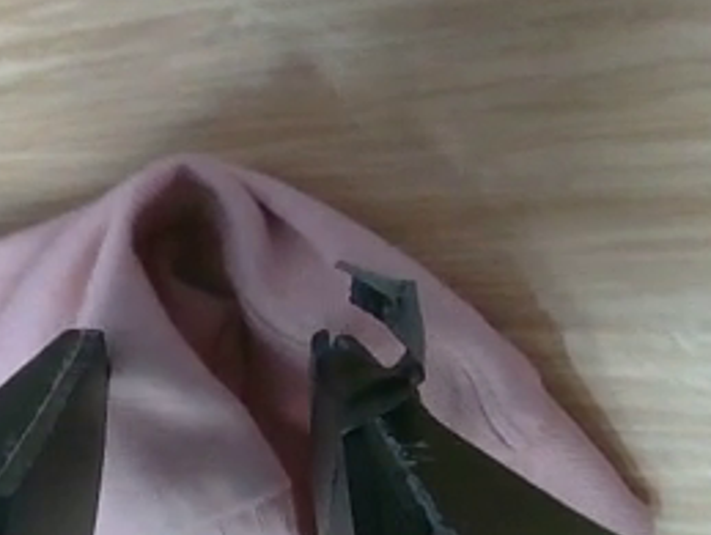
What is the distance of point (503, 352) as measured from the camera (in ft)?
0.54

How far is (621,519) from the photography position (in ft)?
0.56

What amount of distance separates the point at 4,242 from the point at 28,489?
0.358 feet

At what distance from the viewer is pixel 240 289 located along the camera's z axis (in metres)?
0.17

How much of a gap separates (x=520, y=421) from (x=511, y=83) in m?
0.05

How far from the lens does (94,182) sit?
18.6cm

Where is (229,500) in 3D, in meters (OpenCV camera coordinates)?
(-0.021, 0.038, 0.176)

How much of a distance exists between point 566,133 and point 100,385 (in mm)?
71

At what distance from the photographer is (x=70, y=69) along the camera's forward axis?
0.577 feet

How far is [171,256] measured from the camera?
6.90 inches

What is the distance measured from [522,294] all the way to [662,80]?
39 mm

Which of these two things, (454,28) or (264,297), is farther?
(264,297)

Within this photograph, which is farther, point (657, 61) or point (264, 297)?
point (264, 297)

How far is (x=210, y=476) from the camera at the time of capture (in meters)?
0.17

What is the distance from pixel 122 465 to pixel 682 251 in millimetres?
92

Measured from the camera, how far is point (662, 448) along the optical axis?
0.17 meters

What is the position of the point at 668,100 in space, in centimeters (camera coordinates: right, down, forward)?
(4.0, -2.2, 14.3)

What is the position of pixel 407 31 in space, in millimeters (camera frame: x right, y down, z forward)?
(7, -33, 151)

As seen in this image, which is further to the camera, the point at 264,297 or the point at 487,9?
the point at 264,297

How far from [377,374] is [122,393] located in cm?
5.8

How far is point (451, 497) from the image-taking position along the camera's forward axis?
90mm
